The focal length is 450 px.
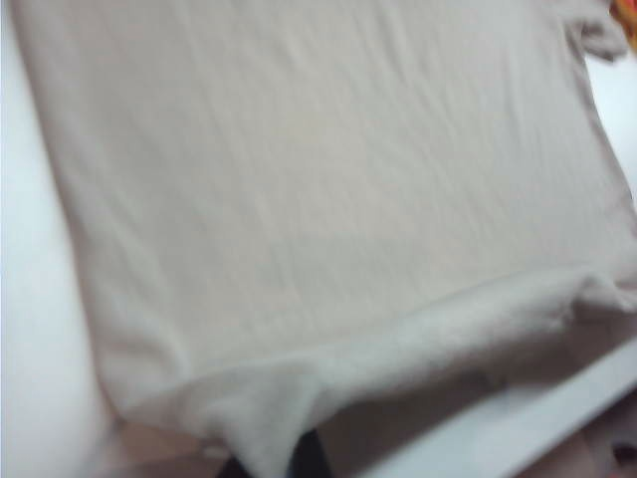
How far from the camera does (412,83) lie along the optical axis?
326 millimetres

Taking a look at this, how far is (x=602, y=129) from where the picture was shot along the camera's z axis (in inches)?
19.31

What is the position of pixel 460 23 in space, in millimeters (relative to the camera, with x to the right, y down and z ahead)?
(115, -188, 393)

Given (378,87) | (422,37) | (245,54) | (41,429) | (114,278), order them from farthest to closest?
1. (422,37)
2. (378,87)
3. (245,54)
4. (114,278)
5. (41,429)

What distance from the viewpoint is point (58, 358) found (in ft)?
0.54

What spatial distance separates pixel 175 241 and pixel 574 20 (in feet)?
1.76

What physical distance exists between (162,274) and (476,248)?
21.0cm

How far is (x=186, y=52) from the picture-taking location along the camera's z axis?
230mm

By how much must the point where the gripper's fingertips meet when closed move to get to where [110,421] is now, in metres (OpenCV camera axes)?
(-0.070, 0.029, 0.073)

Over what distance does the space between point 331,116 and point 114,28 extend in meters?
0.12

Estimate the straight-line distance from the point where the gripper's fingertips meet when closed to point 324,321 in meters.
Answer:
0.14

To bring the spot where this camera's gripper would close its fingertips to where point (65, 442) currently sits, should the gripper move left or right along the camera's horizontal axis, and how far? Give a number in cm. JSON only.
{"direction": "left", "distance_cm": 8.2}

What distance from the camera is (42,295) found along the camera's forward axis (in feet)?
0.55

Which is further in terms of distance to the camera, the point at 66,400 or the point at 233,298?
the point at 233,298

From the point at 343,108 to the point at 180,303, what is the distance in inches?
6.18

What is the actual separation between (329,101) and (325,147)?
3.4cm

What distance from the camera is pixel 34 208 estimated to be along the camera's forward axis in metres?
0.17

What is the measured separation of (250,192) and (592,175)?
0.37 meters

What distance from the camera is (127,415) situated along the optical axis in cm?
17.0

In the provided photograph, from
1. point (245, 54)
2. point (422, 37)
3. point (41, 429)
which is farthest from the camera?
point (422, 37)

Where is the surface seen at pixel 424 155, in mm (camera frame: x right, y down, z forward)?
(67, -58, 311)

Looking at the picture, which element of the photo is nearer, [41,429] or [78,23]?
[41,429]

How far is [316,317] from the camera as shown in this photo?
8.95 inches

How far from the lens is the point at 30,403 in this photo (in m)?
0.16

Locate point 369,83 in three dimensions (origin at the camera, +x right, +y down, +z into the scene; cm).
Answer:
(2.8, -10.4, 30.0)

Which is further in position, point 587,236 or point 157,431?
point 587,236

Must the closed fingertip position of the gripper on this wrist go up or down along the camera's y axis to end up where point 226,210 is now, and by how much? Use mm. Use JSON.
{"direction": "up", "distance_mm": 52}
